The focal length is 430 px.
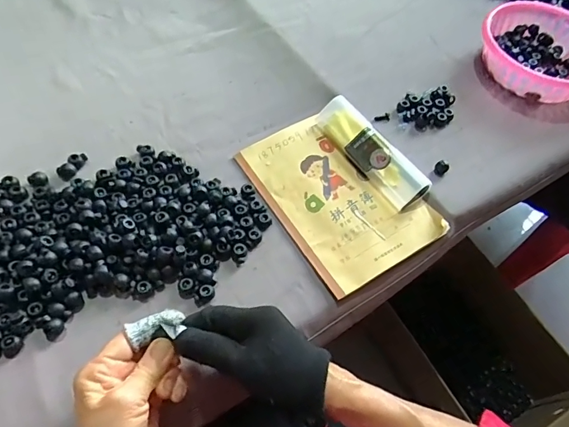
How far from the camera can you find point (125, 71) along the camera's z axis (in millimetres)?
577

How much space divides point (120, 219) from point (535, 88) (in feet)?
1.713

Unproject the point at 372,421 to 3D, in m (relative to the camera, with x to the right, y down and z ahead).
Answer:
(0.066, 0.156, 0.309)

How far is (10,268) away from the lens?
394mm

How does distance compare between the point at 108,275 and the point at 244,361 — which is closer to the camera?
the point at 244,361

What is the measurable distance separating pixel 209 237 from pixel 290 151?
0.476ft

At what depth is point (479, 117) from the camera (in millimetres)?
529

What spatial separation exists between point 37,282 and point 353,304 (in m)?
0.284

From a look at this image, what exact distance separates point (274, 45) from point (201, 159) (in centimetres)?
21.2

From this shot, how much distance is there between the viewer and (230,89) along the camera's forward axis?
56.4cm

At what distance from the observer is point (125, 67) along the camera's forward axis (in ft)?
1.906

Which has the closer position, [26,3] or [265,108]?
[265,108]

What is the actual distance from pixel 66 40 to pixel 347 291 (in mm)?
505

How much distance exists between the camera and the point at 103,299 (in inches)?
15.76

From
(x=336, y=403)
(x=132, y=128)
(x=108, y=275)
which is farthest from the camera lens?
(x=132, y=128)

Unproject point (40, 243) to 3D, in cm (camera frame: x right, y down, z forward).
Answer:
(-22.1, 2.8, 40.4)

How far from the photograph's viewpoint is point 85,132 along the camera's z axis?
512mm

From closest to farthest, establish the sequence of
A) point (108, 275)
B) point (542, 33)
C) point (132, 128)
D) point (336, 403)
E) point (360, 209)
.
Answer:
point (336, 403) < point (108, 275) < point (360, 209) < point (132, 128) < point (542, 33)

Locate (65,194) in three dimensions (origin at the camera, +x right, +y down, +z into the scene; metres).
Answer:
(-0.219, -0.018, 0.446)

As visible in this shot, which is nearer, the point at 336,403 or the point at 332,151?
the point at 336,403

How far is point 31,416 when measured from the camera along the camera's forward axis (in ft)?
1.113

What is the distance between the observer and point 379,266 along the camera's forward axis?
42.2 centimetres

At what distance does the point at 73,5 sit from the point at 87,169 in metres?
0.310
